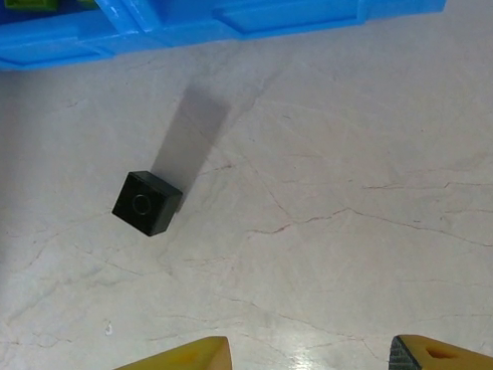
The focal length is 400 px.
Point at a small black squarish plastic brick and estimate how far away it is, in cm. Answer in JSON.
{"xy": [147, 202], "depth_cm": 25.3}
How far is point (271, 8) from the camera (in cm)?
19.1
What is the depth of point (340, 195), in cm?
24.8
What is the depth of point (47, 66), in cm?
25.3
